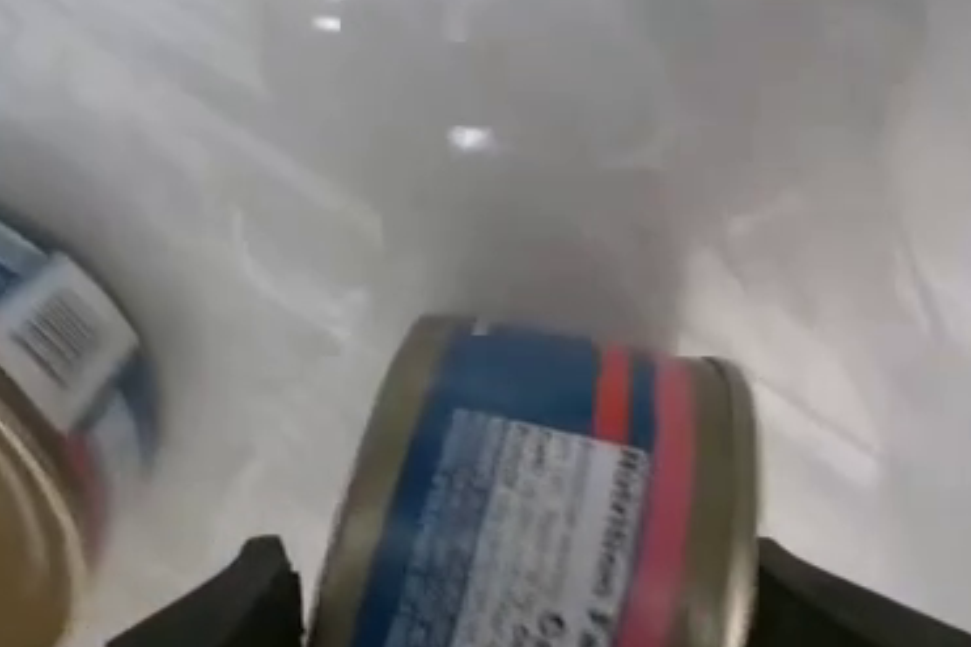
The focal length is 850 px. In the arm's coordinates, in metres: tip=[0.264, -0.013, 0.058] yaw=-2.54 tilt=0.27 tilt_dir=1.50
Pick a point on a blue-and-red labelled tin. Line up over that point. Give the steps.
Blue-and-red labelled tin: at (532, 611)
Going straight down, the gripper lands at: (510, 587)
Gap right in the picture ≈ 0.003 m
Gap up in the picture ≈ 0.010 m, after correcting for the viewing angle (in raw pixels, the point is below the landing spot)
Picture right, in the arm's axes = (cos(yaw), sin(yaw)) = (cos(-2.54), sin(-2.54)) = (-0.824, -0.566)
Picture up, in the arm's axes = (-sin(yaw), cos(yaw)) = (0.566, -0.824)
Move = gap right × picture right + gap up × picture up = 0.003 × (-0.824, -0.566) + 0.010 × (0.566, -0.824) = (0.003, -0.010) m
New position = tip + move = (0.264, -0.013) + (0.003, -0.010) = (0.267, -0.023) m
Distance to move = √(0.003² + (-0.010)²) = 0.010 m
Lined up before the move (within 0.02 m)? 0.010 < 0.02, so yes
